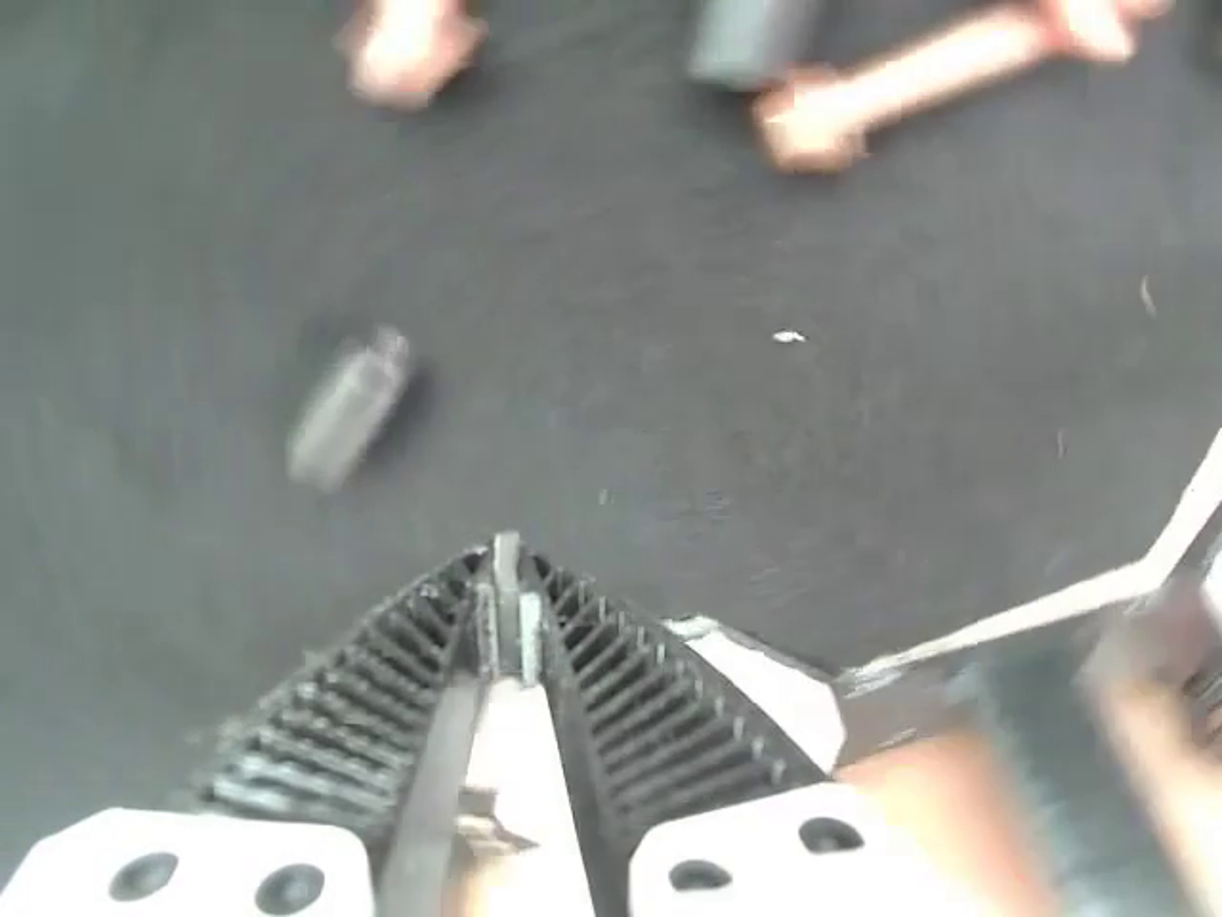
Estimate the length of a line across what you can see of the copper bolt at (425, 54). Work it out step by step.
Actual size ≈ 2.3 cm
Edge pixels: (350, 54), (472, 54)
Apparent size = 472 - 350 = 122 px
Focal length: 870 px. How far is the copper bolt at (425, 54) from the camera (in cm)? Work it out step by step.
Depth = focal length * actual size / apparent size = 870 * 2.3 / 122 = 16.4 cm
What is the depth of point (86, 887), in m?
0.068
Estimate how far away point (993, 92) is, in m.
0.174
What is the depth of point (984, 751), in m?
0.277
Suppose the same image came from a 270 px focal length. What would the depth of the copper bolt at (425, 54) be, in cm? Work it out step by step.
Depth = focal length * actual size / apparent size = 270 * 2.3 / 122 = 5.1 cm
